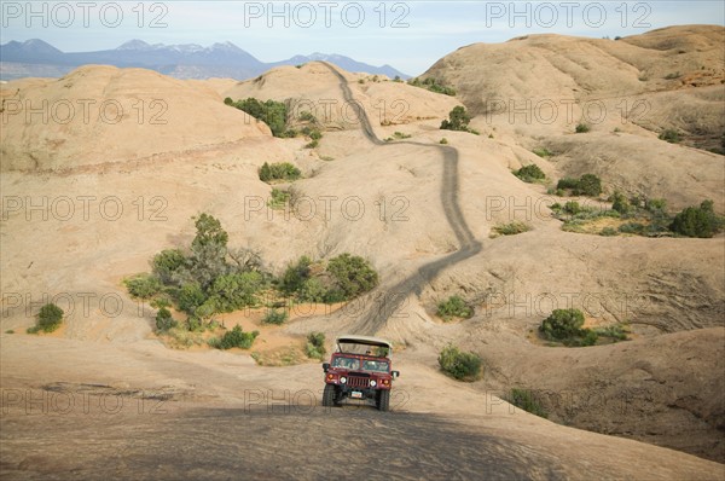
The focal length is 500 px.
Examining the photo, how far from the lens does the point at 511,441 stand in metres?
9.10

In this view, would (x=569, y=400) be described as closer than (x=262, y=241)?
Yes

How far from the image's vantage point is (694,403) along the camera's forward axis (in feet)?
39.3

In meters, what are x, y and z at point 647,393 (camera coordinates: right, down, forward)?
(7.35, 3.95, 13.05)

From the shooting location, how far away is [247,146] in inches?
1762

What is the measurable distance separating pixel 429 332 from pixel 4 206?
30822 mm

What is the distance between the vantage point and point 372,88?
64.8 meters

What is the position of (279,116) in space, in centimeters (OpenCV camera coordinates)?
(-927, -1388, 5656)

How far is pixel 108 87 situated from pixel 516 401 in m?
43.5

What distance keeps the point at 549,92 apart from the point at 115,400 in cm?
7136

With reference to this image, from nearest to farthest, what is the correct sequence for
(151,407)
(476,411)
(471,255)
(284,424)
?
(284,424), (151,407), (476,411), (471,255)

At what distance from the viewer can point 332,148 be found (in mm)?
50406

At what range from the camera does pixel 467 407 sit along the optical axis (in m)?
14.4

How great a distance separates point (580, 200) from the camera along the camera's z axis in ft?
130

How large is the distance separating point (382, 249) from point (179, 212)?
15.6 metres

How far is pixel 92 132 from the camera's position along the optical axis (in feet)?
131

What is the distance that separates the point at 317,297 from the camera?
89.9 feet

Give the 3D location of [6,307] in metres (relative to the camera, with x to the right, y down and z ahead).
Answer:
(-17.87, 3.37, 25.36)

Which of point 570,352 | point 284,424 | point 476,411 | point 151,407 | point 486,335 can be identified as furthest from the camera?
point 486,335

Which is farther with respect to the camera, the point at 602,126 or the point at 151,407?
the point at 602,126

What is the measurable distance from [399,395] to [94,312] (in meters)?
16.1

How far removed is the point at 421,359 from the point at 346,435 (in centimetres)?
1184

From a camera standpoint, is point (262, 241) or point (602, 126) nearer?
point (262, 241)
